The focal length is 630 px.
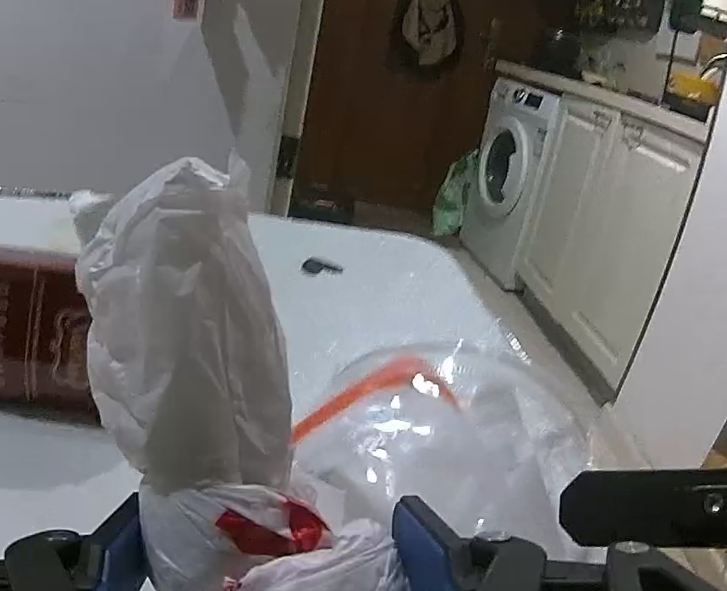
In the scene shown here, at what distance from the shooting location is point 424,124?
3.074m

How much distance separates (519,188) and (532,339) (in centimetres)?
65.1

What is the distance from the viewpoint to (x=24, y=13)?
79.9 cm

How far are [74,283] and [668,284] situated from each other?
164.7 cm

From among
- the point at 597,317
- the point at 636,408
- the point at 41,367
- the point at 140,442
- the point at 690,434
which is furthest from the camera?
the point at 597,317

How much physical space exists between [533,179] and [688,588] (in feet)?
8.065

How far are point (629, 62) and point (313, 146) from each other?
155.9 centimetres

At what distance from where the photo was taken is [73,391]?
0.688ft

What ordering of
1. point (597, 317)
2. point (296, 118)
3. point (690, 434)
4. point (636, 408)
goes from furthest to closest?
point (597, 317) > point (636, 408) > point (690, 434) > point (296, 118)

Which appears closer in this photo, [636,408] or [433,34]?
[636,408]

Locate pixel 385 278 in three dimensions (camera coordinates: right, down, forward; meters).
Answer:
(0.014, -0.010, 0.398)

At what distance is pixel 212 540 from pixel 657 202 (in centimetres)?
180.5

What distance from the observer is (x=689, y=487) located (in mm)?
128

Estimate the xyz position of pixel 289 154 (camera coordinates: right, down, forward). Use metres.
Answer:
(-0.116, -0.229, 1.002)

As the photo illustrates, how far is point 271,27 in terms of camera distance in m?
0.881

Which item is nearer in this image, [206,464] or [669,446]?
[206,464]

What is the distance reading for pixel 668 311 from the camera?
5.075 ft

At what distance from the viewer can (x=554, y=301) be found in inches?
87.25

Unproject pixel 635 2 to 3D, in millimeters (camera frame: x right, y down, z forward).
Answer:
(1244, -1325, 2437)

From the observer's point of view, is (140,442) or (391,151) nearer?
(140,442)

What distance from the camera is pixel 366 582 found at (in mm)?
114

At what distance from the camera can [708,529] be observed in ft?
0.401

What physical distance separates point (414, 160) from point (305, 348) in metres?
2.936
